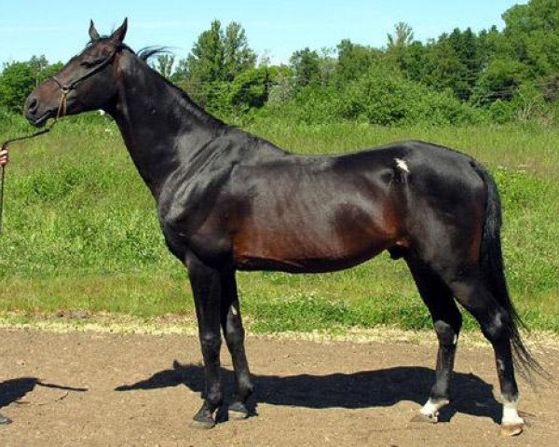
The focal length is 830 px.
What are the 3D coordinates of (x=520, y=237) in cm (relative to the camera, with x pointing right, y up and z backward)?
(358, -20, -1232)

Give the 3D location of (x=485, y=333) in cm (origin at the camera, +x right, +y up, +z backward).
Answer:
(136, -73, -547)

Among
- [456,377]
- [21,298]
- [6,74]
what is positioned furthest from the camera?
[6,74]

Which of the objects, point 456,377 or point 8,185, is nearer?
point 456,377

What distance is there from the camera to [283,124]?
22.3 m

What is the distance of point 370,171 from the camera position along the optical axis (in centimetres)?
545

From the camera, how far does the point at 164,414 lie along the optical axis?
230 inches

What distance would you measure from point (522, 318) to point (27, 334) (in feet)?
16.3

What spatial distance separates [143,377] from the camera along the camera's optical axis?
22.2 feet

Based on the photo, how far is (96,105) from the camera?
559 centimetres

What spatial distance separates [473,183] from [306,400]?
2076 mm

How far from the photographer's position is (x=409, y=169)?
5.39 metres

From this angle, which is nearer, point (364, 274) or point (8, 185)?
point (364, 274)

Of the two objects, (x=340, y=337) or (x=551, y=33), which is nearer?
(x=340, y=337)

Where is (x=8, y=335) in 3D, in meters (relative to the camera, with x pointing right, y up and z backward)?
(-2.60, -1.08, -7.98)

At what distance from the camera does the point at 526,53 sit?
5847 centimetres

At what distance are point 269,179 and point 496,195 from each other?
59.2 inches

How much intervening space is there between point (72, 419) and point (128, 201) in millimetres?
8999

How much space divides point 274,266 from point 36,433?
6.23 feet

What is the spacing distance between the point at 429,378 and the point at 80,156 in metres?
12.2

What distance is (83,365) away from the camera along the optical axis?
23.1 feet

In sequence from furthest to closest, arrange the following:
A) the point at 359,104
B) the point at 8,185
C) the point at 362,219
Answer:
the point at 359,104, the point at 8,185, the point at 362,219

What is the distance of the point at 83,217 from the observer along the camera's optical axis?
1312cm
